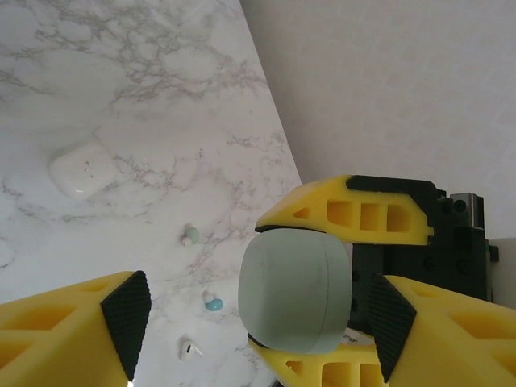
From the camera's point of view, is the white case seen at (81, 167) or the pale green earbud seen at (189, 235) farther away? the pale green earbud
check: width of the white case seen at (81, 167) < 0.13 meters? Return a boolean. true
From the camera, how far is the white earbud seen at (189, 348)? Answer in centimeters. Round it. about 36 centimeters
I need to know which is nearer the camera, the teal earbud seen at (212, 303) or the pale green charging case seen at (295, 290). the pale green charging case
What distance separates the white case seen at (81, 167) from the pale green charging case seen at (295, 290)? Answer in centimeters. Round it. about 27 centimeters
